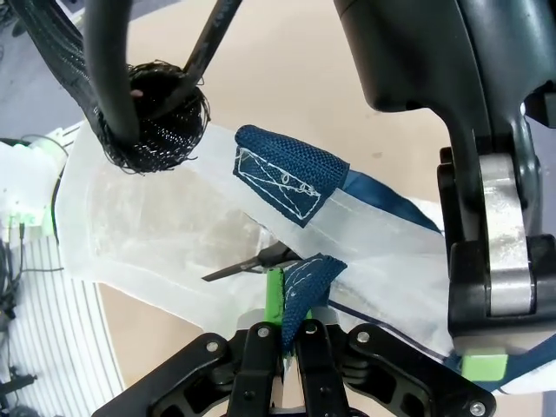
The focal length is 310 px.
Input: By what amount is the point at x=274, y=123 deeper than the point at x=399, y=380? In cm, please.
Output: Approximately 34.0 cm.
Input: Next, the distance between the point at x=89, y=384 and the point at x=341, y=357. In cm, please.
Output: ~66.5 cm
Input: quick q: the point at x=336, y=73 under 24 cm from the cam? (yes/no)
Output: no
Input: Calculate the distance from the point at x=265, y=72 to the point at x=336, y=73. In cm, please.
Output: The distance is about 10.7 cm.
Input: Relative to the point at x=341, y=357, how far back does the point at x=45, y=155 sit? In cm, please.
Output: About 48.7 cm further away.
